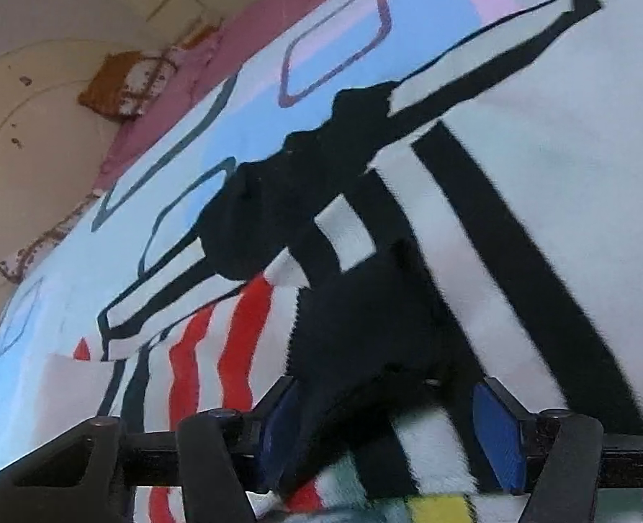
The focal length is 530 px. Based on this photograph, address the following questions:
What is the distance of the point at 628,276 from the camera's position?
0.456ft

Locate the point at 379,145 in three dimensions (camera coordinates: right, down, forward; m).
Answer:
(0.029, -0.059, 0.267)

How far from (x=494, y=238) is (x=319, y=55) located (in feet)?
0.904

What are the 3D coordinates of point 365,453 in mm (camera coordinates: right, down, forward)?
(14, 64, 169)

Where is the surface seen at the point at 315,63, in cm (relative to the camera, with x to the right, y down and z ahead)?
(-0.7, -15.5, 39.9)

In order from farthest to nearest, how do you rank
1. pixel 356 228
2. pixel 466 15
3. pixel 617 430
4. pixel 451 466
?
pixel 466 15, pixel 356 228, pixel 451 466, pixel 617 430

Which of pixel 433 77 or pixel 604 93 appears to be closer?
pixel 604 93

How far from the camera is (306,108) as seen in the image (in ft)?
1.196

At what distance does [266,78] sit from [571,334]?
37.7cm

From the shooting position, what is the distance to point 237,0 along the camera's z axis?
2.351 m

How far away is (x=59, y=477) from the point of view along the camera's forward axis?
0.245 feet

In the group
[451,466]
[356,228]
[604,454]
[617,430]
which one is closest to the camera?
[604,454]

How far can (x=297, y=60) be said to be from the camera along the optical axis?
42.7cm

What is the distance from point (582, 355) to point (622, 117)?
0.089 metres

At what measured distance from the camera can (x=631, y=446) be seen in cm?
7.7

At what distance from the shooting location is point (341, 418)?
0.583 feet

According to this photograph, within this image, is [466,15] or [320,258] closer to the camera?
[320,258]

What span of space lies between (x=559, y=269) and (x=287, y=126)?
0.824 ft

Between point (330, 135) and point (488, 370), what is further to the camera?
point (330, 135)

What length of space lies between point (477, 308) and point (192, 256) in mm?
227

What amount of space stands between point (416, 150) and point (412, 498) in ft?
0.483

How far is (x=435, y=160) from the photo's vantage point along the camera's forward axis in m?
0.223

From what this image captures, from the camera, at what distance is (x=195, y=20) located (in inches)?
95.13
